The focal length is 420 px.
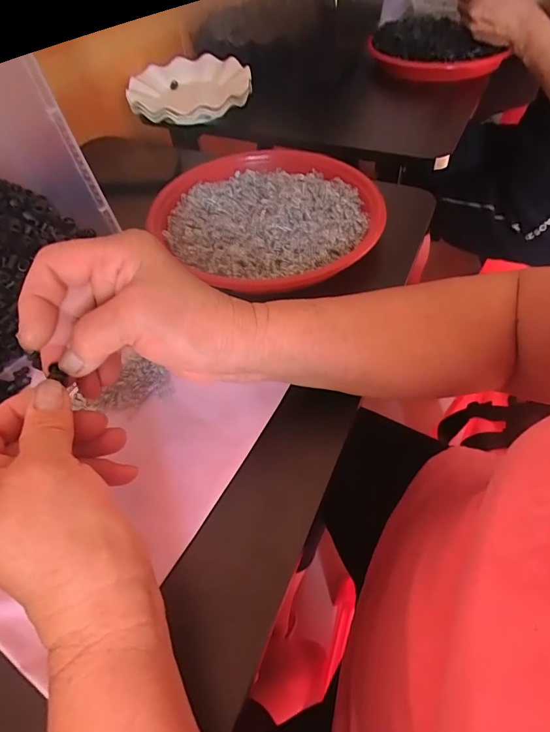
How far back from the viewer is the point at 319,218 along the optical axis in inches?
17.01

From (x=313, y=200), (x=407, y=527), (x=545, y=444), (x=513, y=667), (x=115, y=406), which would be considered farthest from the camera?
(x=313, y=200)

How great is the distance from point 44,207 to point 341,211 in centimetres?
28.4

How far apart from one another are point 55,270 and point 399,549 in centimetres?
33.2

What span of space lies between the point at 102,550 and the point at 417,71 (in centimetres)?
77.6

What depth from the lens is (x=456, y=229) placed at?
888mm

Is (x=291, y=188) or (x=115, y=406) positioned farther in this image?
(x=291, y=188)

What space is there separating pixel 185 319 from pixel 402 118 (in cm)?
71.4

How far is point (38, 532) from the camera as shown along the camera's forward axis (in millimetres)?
172

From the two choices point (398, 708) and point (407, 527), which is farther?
point (407, 527)

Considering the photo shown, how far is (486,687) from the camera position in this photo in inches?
6.58

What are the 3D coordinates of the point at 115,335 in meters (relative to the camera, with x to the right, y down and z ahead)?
(-0.082, -0.016, 0.218)

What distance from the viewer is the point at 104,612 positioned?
17.0cm

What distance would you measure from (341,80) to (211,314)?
0.61 m

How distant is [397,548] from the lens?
0.36 metres

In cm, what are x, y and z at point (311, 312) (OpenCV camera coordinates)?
(2.3, -3.4, 26.5)

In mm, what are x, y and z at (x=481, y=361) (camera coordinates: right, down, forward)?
(146, -3, 298)

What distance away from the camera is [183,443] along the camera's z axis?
0.995 ft

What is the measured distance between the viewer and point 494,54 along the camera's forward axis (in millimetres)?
634

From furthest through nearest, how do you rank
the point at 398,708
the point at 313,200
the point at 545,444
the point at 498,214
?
the point at 498,214 → the point at 313,200 → the point at 398,708 → the point at 545,444

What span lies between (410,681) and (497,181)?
80.2 centimetres

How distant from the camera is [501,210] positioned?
778 mm

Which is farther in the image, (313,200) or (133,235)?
(313,200)
